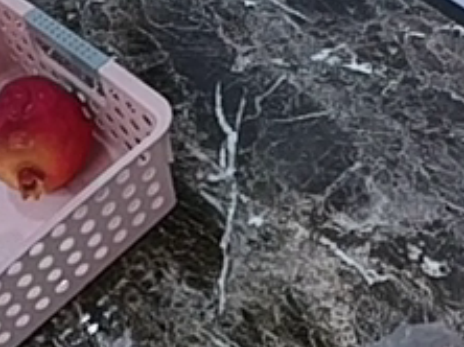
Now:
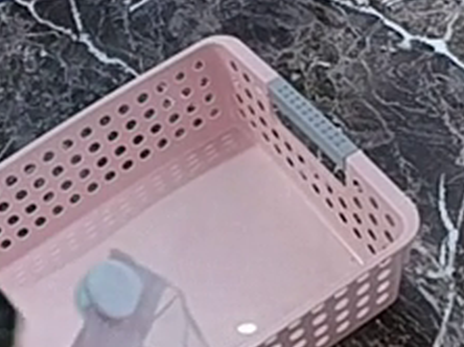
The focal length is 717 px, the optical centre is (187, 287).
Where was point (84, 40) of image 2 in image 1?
out of view
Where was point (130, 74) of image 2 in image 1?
out of view
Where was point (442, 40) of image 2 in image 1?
out of view
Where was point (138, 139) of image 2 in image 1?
out of view
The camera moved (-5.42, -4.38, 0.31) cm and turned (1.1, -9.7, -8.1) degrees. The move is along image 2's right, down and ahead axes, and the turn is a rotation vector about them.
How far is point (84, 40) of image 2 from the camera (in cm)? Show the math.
Same point in image 1: out of view, so can't triangulate
Depth ≈ 62.5 cm
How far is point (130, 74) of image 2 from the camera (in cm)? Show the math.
Same point in image 1: out of view, so can't triangulate
Depth ≈ 58.8 cm
